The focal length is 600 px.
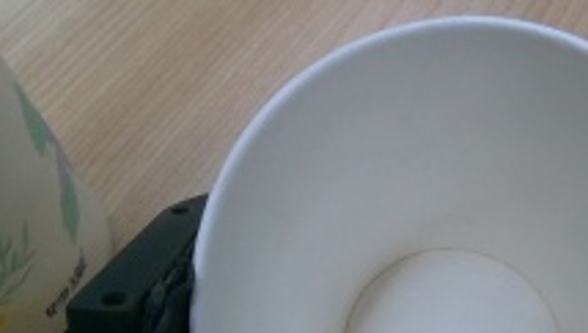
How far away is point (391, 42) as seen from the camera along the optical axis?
8.8 cm

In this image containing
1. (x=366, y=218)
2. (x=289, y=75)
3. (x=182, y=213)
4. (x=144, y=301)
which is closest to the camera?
(x=144, y=301)

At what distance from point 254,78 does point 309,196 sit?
0.302ft

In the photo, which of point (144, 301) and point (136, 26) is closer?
point (144, 301)

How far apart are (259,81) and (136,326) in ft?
0.400

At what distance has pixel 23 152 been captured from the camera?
0.341 ft

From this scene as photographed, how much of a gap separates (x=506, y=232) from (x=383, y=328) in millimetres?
36

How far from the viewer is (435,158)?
0.354 feet

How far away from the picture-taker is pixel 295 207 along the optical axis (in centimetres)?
9.5

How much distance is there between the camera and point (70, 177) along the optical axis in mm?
130

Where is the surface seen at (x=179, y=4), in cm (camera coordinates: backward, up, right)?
(-19.5, 4.9, -3.4)

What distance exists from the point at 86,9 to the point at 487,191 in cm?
13.9

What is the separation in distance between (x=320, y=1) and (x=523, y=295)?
11.2 centimetres

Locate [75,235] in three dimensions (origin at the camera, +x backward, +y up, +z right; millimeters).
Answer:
(-121, -13, -41)

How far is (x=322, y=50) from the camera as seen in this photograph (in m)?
0.185

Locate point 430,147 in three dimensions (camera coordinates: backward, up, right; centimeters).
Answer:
(-10.4, 0.3, 2.4)

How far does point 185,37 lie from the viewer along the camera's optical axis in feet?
0.625

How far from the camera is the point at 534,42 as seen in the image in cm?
8.5

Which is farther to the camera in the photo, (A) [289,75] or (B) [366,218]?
(A) [289,75]

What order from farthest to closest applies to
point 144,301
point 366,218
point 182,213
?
point 366,218
point 182,213
point 144,301

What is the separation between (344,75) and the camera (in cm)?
8.9

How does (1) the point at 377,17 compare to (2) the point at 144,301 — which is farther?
(1) the point at 377,17

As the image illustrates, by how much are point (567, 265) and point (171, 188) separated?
10.6 cm
